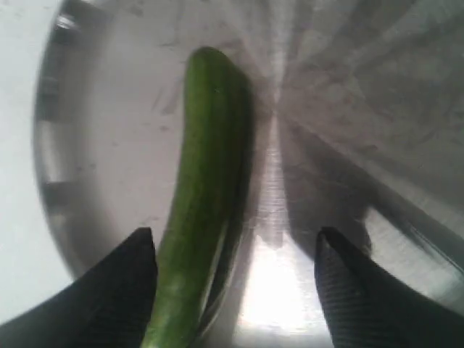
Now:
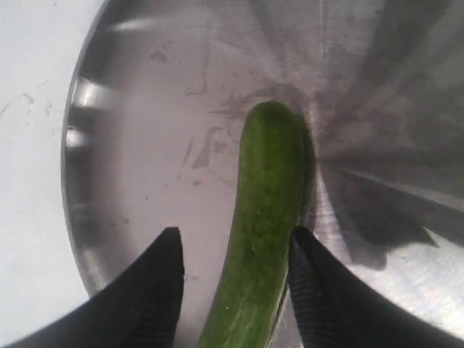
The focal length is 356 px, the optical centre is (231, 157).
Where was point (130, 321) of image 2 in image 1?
on the gripper
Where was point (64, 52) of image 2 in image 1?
out of view
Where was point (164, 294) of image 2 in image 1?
on the gripper
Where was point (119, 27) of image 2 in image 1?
out of view
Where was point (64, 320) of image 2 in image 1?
on the gripper
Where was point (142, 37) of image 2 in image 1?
out of view
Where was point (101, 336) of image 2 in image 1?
on the gripper
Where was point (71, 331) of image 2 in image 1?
on the gripper
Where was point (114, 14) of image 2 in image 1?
out of view
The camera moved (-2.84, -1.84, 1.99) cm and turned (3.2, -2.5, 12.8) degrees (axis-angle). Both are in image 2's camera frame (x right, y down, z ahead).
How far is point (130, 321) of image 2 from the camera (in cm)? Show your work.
Match in image 1: it moves with the camera, so can't triangulate
Depth ≈ 6.7 cm
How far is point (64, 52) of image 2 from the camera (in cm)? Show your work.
Match in image 1: out of view, so can't triangulate
Depth ≈ 20.1 cm
